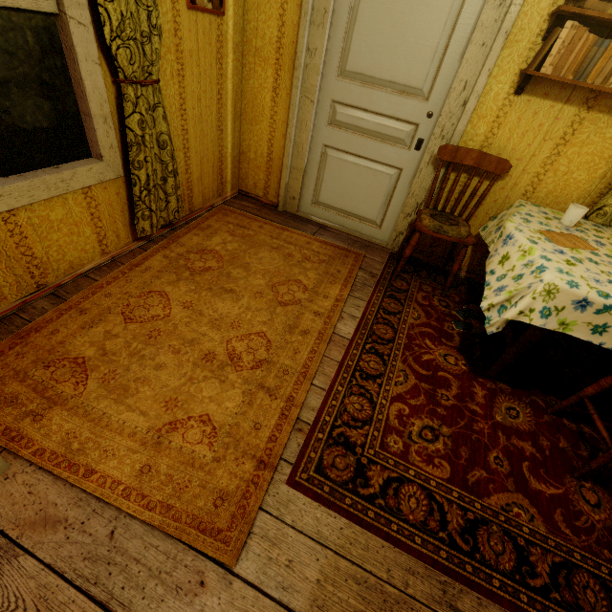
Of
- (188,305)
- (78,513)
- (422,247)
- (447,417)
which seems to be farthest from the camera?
(422,247)

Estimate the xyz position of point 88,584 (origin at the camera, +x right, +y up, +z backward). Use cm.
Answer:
(-77, -98, -108)

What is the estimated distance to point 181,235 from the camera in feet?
9.07

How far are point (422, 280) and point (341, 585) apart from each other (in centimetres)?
240

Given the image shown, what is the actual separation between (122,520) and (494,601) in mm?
1532

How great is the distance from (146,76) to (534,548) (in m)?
3.36

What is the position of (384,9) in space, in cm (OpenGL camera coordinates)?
(59, 223, -230)

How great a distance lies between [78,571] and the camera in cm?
110

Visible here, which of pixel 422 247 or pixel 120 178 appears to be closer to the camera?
pixel 120 178

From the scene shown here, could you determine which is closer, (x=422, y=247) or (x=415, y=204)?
(x=415, y=204)

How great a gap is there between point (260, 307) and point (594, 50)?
2.61m

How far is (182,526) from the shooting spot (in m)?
1.23

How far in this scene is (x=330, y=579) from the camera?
120 cm

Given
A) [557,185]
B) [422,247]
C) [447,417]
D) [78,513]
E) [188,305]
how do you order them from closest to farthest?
[78,513]
[447,417]
[188,305]
[557,185]
[422,247]

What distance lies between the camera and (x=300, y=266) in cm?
274

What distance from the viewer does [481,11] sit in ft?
6.95

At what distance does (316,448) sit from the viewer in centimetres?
156

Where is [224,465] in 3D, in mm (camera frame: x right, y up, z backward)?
(-381, -742, -1426)

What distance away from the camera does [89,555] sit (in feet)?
3.72

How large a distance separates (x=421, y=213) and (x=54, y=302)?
9.14 ft

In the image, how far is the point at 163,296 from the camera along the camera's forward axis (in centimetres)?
216

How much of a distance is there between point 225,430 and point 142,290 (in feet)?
4.04
